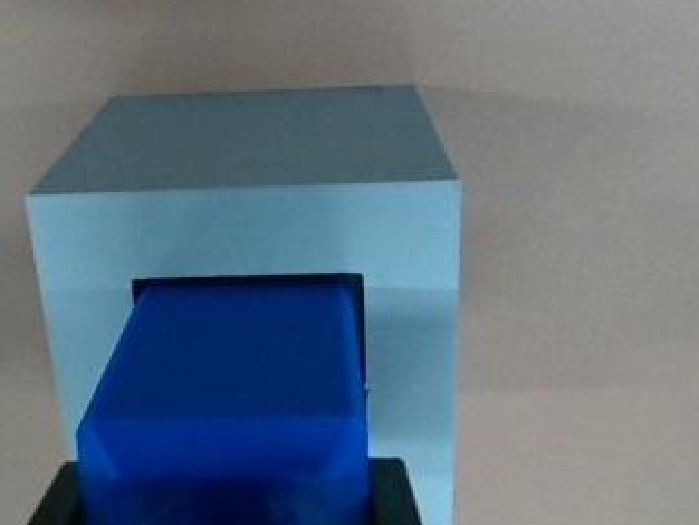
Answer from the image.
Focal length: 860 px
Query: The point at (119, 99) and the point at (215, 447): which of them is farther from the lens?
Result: The point at (119, 99).
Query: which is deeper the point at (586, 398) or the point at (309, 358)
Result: The point at (586, 398).
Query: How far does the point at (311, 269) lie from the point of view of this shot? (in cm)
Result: ~18.2 centimetres.
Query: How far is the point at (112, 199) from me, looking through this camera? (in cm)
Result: ~17.3 centimetres.
